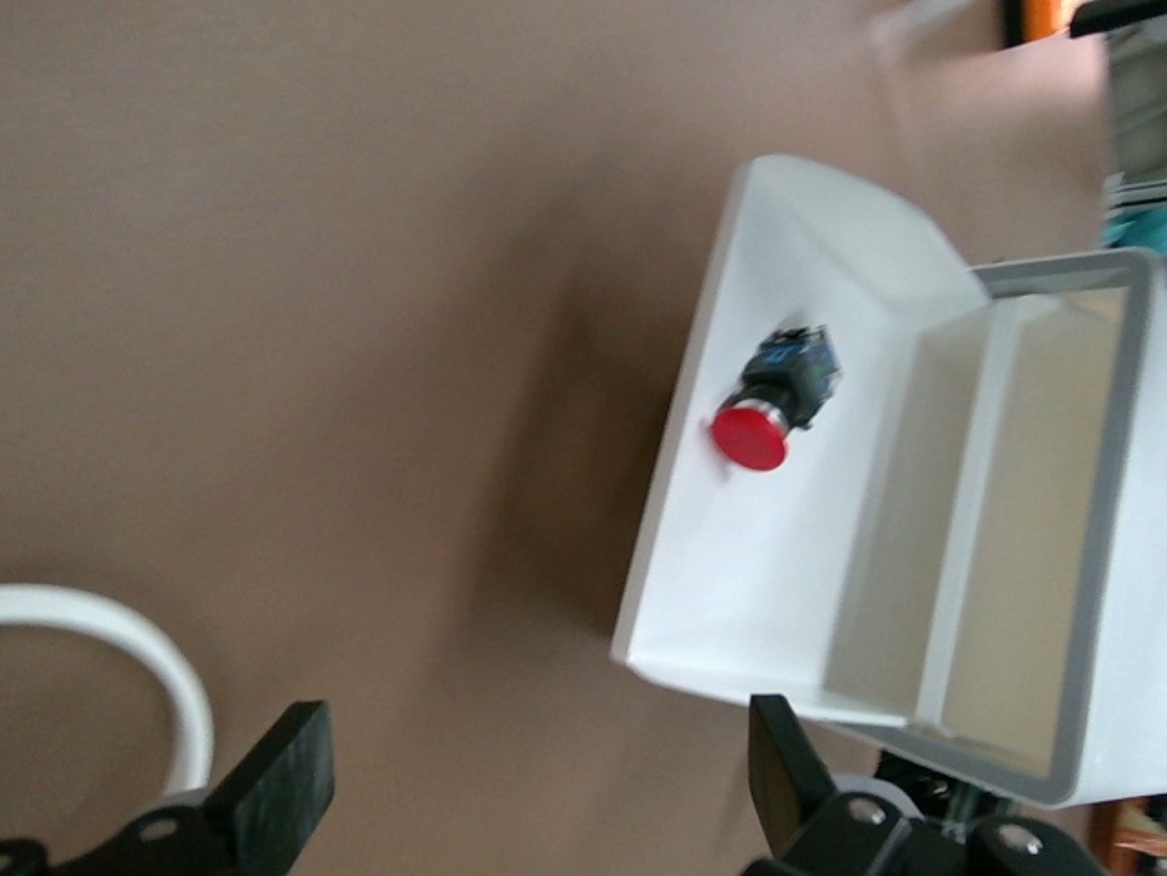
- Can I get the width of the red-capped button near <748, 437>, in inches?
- around 1.4 in
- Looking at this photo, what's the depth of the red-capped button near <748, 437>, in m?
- around 0.331 m
